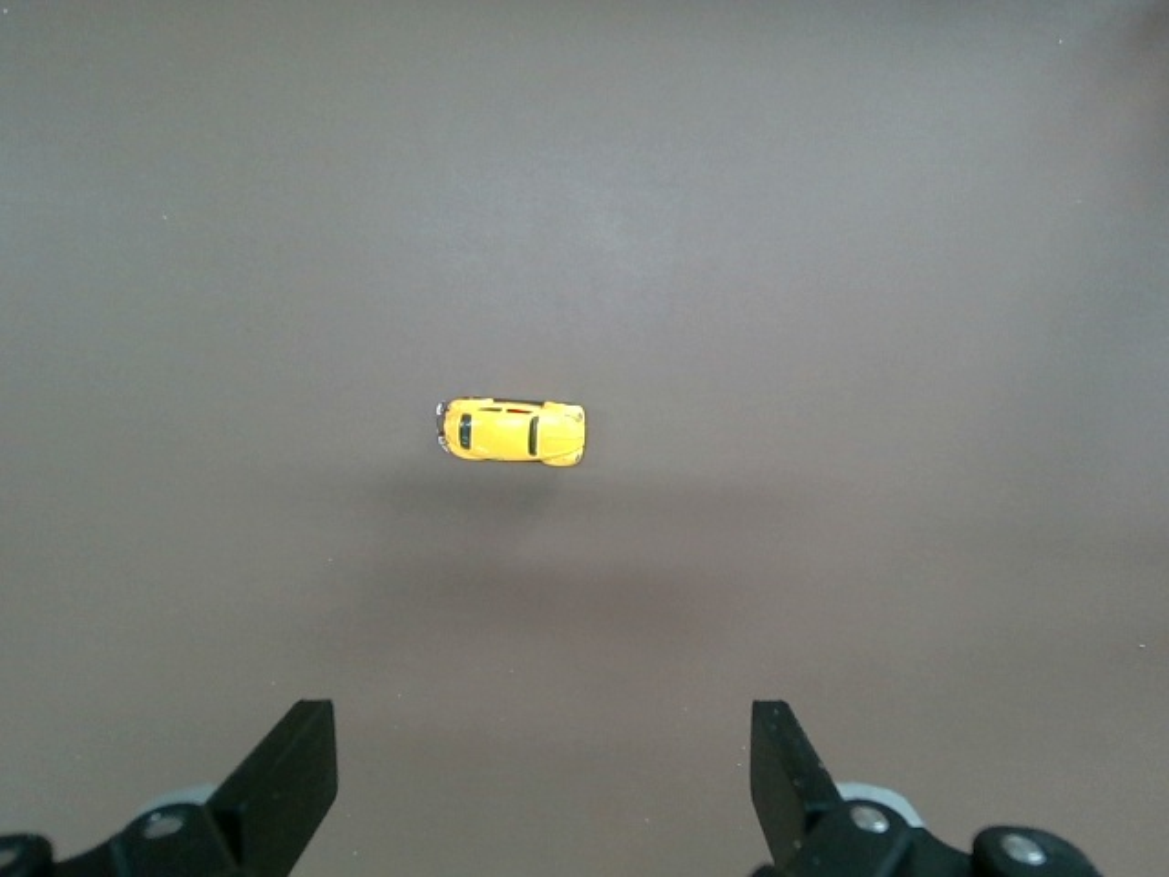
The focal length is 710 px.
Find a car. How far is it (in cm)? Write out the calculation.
Position in the image: (510, 432)
Edge pixels: (439, 428), (585, 436)
Size in the image = sqrt((585 - 439)**2 + (436 - 428)**2) = 146 px
True size ~ 10.9 cm
Distance = focal length * true size / size in the image = 710 * 10.9 / 146 = 53.0 cm
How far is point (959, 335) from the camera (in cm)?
54.5
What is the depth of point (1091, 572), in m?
0.575
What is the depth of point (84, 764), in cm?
59.4
